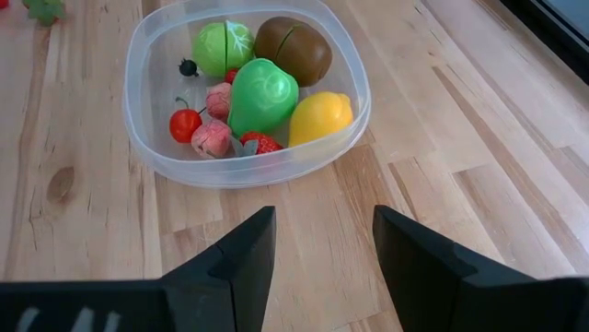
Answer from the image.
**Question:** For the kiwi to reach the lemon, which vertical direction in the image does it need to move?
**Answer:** down

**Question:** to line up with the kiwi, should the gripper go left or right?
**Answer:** left

